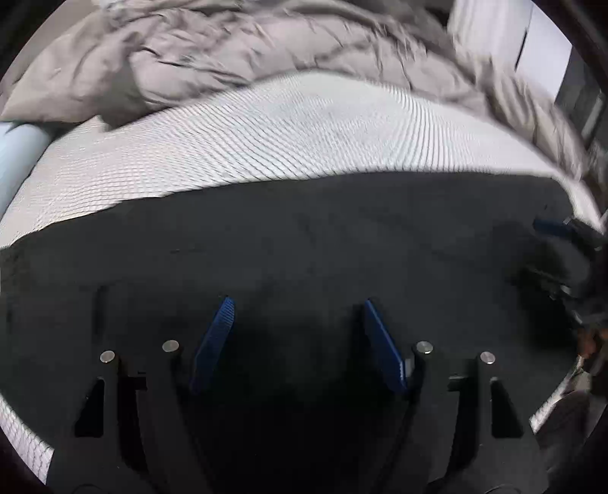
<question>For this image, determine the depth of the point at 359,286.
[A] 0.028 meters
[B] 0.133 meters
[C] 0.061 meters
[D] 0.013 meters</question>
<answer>B</answer>
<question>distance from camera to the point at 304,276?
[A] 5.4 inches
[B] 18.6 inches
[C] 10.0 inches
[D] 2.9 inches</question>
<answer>A</answer>
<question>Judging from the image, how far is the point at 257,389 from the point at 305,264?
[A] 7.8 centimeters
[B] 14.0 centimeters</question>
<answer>A</answer>
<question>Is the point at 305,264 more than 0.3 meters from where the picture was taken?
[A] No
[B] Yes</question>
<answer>A</answer>
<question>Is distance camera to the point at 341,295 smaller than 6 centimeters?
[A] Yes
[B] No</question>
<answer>B</answer>
